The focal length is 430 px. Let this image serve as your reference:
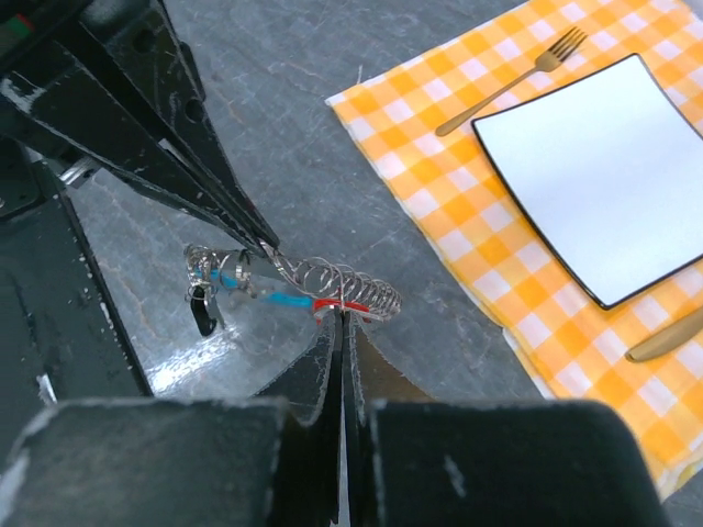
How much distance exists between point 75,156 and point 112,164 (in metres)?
0.06

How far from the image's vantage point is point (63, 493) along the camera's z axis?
0.03m

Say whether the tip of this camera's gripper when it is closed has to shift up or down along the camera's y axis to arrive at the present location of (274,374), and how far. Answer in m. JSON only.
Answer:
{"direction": "down", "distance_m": 0.071}

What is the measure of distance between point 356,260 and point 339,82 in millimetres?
208

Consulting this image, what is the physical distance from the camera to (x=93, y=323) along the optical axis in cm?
36.7

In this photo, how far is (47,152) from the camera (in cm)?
15.7

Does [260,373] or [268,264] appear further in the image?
[260,373]

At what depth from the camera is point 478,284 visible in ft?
1.24

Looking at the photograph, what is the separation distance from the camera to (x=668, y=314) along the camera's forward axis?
1.237 feet

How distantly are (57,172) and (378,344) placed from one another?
25.9 centimetres

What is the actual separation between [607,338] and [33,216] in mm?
534

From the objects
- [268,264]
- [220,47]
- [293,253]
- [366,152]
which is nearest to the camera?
[268,264]

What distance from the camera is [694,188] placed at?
0.41m

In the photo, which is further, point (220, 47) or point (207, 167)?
point (220, 47)

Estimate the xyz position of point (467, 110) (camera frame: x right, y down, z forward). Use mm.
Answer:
(124, -163, 451)

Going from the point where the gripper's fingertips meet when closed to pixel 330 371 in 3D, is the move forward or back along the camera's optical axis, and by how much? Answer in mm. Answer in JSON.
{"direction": "back", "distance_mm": 55}

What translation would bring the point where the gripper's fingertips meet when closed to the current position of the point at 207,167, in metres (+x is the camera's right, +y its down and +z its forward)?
(-0.056, -0.060, 0.025)

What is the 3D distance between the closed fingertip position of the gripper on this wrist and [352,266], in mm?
243

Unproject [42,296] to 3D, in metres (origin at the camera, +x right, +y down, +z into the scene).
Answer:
(-0.270, 0.028, 0.373)

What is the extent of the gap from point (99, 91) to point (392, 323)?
28.8 centimetres

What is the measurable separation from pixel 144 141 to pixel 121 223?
286 mm

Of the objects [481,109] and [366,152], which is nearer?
[366,152]

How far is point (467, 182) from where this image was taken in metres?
0.42

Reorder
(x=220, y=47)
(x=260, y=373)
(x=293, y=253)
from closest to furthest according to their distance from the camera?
1. (x=260, y=373)
2. (x=293, y=253)
3. (x=220, y=47)

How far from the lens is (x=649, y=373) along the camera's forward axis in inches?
14.09

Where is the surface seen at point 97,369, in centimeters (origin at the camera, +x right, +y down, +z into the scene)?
(-21.0, 8.7, 35.4)

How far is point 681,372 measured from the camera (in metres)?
0.36
